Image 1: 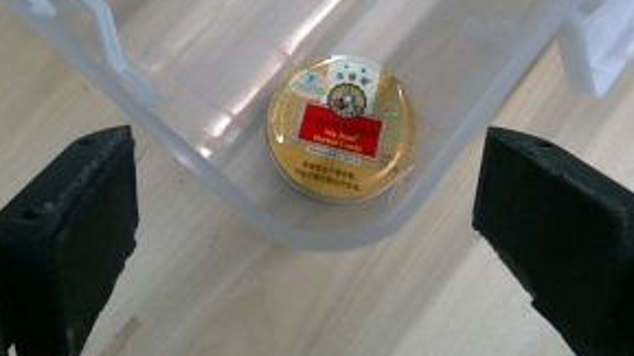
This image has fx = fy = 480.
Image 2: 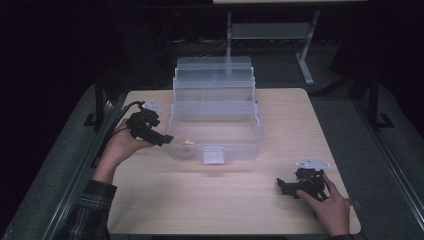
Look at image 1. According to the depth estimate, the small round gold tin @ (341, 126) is 22 cm from the camera.
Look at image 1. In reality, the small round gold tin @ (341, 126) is 7 cm wide.
